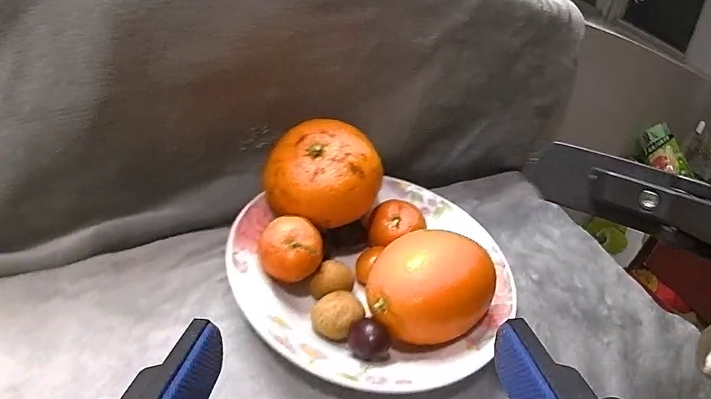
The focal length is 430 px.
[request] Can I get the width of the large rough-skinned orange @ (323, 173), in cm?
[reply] 7.1
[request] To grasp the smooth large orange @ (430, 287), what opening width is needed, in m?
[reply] 0.072
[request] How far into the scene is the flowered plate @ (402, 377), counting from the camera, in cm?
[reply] 19.9
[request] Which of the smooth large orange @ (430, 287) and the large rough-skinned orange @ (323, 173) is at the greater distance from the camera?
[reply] large rough-skinned orange
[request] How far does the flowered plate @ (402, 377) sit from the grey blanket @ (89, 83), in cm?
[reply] 21.8
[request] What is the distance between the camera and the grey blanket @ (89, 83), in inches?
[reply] 7.0
